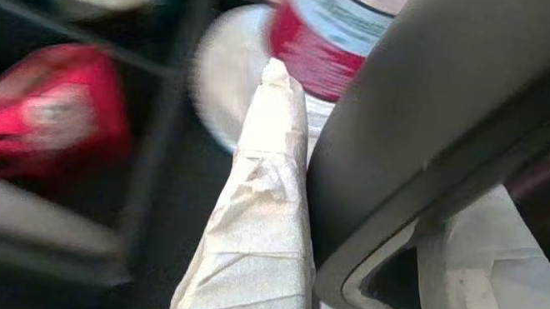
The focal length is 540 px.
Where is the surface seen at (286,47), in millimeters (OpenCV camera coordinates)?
(5, -45, 223)

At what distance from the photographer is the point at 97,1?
0.738ft

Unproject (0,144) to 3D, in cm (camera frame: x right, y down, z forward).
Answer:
(-9.7, -0.4, 19.5)

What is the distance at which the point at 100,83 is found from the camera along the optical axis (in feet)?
0.691

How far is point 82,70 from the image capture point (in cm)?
20.3

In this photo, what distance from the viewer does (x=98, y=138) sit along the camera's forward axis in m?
0.229

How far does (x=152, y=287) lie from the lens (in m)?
0.237

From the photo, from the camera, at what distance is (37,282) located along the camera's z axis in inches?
7.26

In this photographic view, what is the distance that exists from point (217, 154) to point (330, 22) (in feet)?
0.327

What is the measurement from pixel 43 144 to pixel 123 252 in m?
0.057

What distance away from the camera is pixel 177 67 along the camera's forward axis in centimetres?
22.0

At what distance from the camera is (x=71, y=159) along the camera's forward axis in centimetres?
22.8

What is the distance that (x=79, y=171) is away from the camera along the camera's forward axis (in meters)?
0.239

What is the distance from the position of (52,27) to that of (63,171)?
0.202 feet

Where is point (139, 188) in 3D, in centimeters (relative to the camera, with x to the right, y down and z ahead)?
(-4.9, 1.2, 20.1)

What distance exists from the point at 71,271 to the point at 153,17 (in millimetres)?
120
